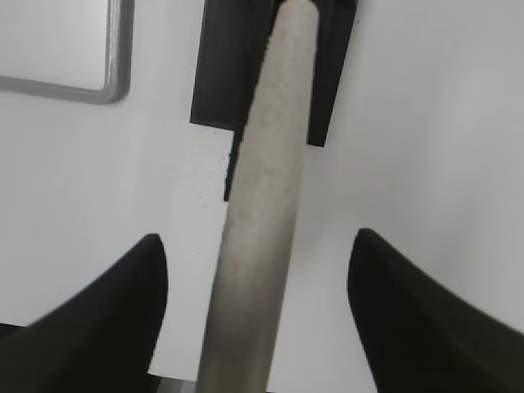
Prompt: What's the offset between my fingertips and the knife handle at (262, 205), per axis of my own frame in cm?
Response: 0.0 cm to the right, then 3.2 cm up, then 2.1 cm back

